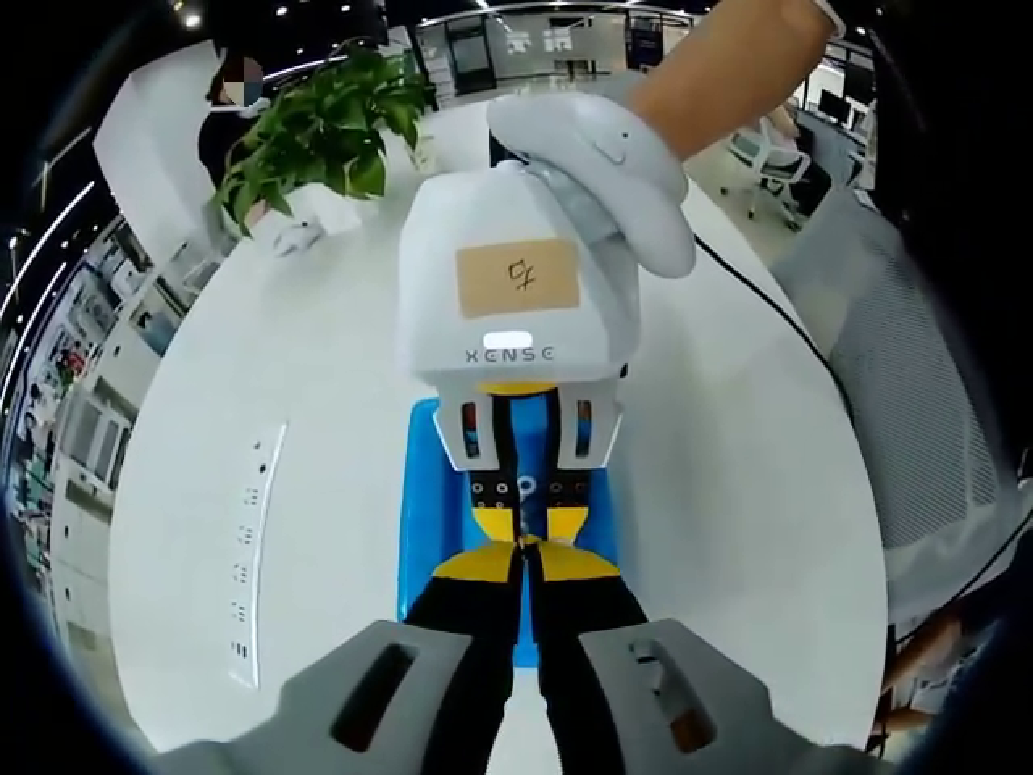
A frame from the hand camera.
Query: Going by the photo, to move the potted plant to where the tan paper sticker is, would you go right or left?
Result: right
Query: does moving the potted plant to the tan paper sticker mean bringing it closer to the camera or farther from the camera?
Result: closer
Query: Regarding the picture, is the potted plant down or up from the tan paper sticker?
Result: up
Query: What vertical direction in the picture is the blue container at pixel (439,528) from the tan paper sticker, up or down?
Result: down
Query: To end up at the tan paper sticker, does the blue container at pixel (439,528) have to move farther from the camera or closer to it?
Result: closer
